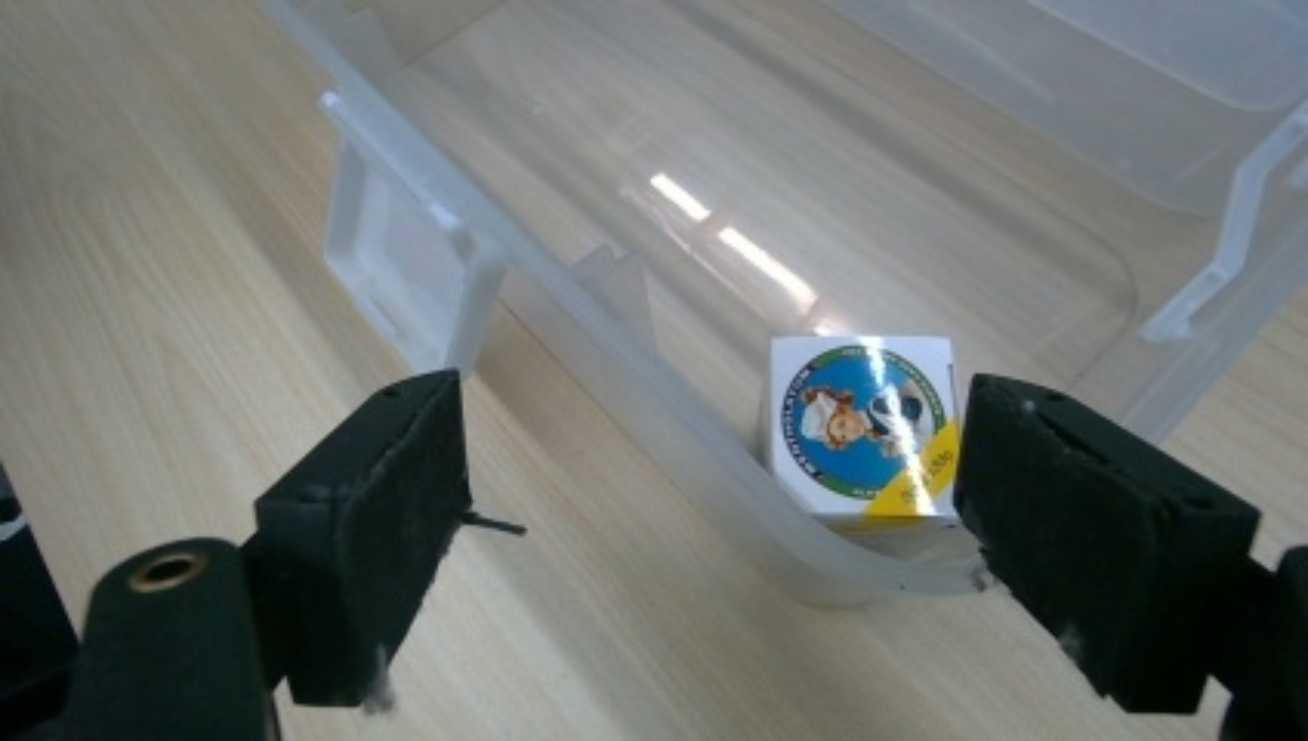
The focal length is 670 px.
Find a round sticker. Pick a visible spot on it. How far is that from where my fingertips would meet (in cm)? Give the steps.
Where the fingertips would meet: pixel (705, 409), depth ≈ 11.2 cm
Round sticker: pixel (859, 409), depth ≈ 15.9 cm
Ahead = object depth - fingertip depth = 15.9 - 11.2 = 4.7 cm
Right of the fingertips ≈ 4.0 cm
Down from the fingertips ≈ 0.3 cm
Total distance = √(ahead² + right² + down²) = √(4.7² + 4.0² + 0.3²) = 6.2 cm
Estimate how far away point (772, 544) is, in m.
0.21
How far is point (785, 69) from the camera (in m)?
0.30
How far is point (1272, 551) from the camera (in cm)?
20.0
